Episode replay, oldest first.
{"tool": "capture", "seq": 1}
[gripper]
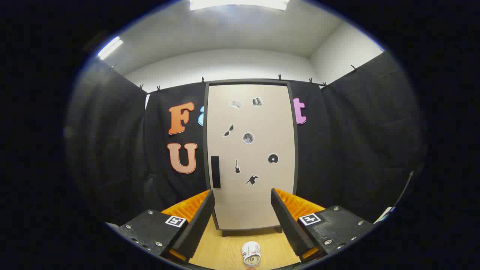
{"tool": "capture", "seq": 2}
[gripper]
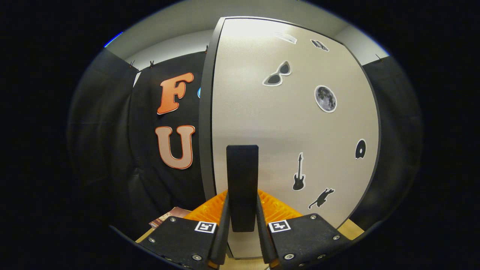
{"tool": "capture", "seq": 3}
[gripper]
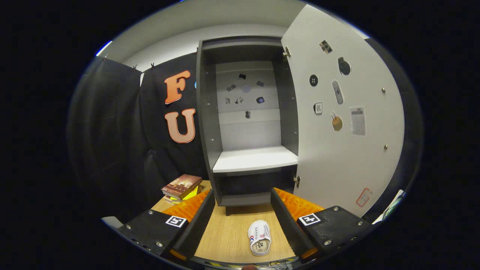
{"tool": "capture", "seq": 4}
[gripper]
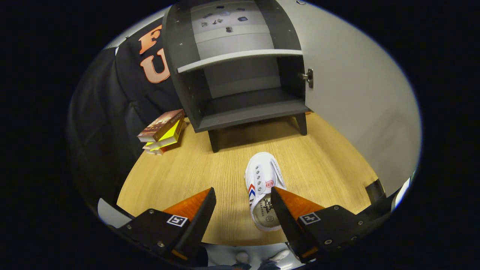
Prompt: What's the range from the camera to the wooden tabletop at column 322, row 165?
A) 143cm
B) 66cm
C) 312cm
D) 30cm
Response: D

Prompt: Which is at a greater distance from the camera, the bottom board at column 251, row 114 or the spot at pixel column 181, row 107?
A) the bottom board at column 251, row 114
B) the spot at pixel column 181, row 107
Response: B

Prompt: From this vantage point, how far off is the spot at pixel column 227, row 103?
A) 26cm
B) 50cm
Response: B

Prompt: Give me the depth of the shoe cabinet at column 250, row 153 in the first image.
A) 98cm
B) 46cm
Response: B

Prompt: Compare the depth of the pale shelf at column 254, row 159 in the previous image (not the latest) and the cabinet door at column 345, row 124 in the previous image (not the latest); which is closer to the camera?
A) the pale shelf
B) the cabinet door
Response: B

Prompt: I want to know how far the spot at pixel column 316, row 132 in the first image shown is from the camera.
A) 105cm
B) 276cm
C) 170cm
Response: A

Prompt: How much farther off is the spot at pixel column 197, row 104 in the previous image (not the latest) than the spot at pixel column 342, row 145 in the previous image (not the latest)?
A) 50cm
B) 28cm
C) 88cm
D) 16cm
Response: D

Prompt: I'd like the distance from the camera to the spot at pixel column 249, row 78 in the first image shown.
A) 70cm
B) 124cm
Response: B

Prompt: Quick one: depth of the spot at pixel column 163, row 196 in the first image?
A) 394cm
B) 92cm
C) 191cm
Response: B

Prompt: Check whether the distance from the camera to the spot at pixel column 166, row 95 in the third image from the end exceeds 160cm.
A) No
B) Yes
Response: A

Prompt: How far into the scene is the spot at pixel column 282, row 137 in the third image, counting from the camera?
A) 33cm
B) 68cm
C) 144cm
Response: B

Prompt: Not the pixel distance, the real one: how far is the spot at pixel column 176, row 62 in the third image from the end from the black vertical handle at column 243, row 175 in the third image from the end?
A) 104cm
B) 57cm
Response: A

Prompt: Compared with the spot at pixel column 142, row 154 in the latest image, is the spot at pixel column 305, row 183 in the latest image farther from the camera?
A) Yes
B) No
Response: B

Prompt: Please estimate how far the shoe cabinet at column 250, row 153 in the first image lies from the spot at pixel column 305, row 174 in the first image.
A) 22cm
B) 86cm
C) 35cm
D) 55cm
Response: B

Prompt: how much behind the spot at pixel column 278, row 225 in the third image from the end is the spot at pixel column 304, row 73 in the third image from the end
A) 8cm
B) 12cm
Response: A

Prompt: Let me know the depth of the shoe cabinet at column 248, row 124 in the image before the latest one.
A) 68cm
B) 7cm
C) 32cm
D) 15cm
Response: A

